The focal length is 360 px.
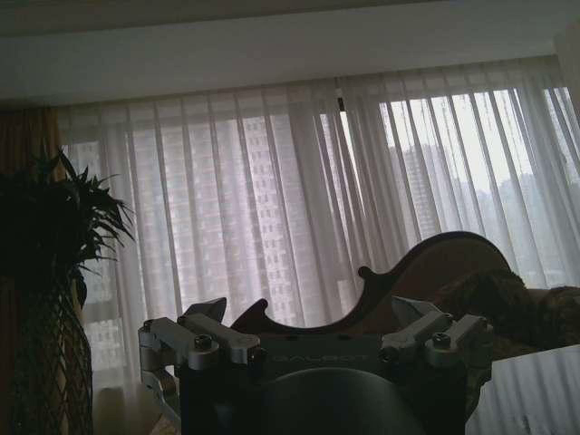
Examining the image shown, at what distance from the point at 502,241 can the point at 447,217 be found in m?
0.431

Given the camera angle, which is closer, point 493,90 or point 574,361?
point 574,361

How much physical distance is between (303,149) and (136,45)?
1208 millimetres

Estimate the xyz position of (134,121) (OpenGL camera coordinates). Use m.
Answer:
(-1.077, 0.674, -2.441)

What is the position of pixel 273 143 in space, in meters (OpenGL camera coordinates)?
(-0.125, 0.536, -2.510)

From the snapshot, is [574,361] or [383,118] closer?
[574,361]

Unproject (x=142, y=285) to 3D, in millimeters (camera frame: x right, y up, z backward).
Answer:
(-956, -422, -2284)

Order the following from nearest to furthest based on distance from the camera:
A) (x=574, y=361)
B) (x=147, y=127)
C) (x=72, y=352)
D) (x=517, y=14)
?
(x=574, y=361) → (x=72, y=352) → (x=517, y=14) → (x=147, y=127)

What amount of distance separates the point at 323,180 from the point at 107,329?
171.9cm

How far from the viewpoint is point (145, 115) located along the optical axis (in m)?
2.455

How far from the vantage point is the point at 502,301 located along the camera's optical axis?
156.0 centimetres

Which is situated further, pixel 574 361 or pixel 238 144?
pixel 238 144

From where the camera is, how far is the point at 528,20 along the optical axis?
6.728ft

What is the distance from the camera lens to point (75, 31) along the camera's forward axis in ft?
5.205

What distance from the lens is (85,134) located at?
240.3 centimetres

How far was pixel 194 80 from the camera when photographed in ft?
7.260

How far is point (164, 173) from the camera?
2400mm

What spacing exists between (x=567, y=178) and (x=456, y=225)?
0.990 metres

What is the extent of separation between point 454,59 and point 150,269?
8.161 ft

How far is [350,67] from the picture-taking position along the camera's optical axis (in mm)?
2331

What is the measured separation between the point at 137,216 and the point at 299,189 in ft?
3.607

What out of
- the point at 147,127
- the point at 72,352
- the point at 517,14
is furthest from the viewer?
the point at 147,127

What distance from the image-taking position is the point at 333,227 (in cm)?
245.9
